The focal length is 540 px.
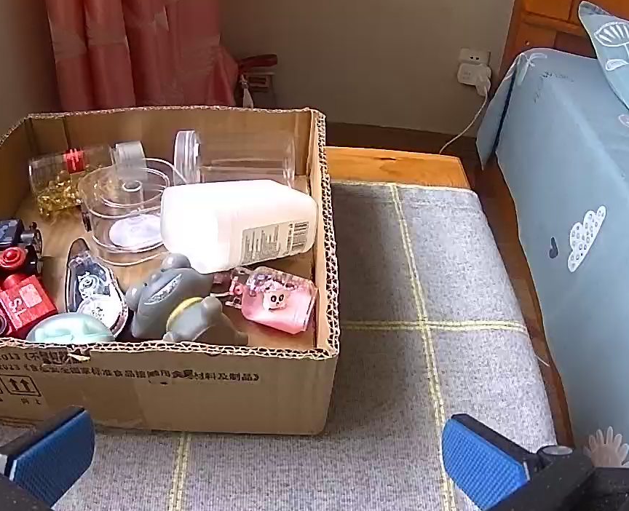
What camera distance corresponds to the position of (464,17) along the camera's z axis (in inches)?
50.98

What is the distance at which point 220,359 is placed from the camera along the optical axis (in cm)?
23.7

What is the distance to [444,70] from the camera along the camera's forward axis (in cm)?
140.4

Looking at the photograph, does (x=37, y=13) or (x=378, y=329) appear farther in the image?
(x=37, y=13)

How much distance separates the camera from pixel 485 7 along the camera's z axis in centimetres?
127.0

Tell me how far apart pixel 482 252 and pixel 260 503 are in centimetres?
26.3

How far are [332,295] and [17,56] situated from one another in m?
0.647

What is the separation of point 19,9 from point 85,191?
47.7cm

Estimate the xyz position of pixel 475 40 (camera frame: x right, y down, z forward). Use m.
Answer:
(0.440, -0.582, 1.338)

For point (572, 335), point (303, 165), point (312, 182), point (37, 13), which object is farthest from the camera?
point (572, 335)

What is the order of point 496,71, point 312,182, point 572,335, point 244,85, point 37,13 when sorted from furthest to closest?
point 496,71 → point 244,85 → point 572,335 → point 37,13 → point 312,182

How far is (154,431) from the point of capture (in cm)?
28.6

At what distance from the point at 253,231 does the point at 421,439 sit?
6.13 inches

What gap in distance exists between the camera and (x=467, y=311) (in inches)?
14.68

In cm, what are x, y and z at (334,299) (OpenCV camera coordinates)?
(1.0, 2.2, 27.0)

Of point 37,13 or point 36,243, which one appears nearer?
point 36,243

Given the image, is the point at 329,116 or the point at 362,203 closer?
the point at 362,203

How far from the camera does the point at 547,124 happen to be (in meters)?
0.994

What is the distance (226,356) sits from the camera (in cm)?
23.6

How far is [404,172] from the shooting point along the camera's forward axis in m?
0.495

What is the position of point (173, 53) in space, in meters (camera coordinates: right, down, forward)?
(-0.250, -0.372, 0.917)

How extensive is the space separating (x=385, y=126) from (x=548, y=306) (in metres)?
0.785
